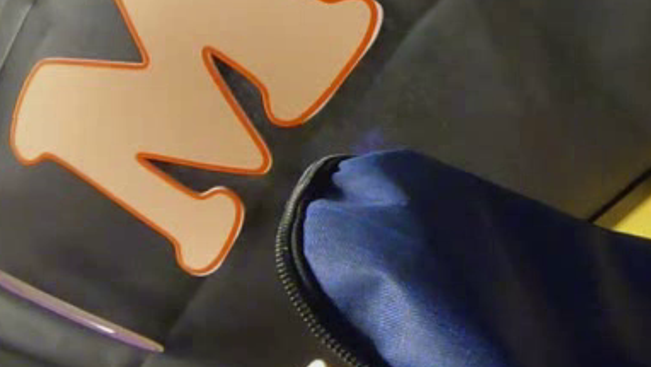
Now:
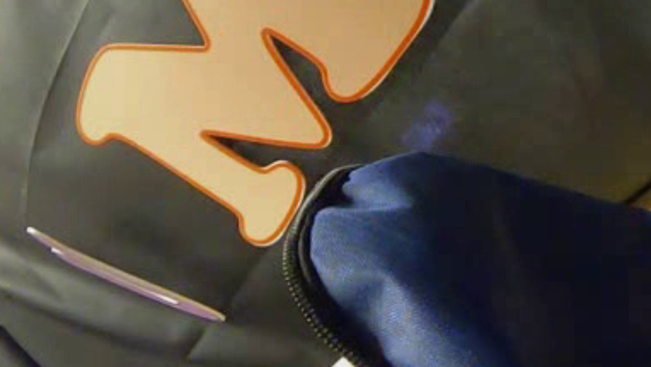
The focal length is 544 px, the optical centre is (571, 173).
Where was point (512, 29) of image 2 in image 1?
[459, 52]
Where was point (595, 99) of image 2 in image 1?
[543, 125]
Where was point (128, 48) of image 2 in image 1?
[65, 63]
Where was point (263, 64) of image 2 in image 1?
[203, 83]
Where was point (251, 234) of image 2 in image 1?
[188, 263]
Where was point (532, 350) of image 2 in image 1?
moved
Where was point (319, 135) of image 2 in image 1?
[258, 161]
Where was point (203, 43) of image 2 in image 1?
[142, 60]
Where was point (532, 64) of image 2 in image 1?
[479, 88]
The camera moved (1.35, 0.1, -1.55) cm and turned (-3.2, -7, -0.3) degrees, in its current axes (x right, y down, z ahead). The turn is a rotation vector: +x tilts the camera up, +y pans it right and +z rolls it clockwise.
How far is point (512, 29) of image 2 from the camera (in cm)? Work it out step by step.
Match in image 1: (459, 52)
Lens distortion: too large to triangulate
Depth by eye ≈ 51.0 cm
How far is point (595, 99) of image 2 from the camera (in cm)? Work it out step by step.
Match in image 1: (543, 125)
Lens distortion: too large to triangulate
Depth by eye ≈ 55.3 cm
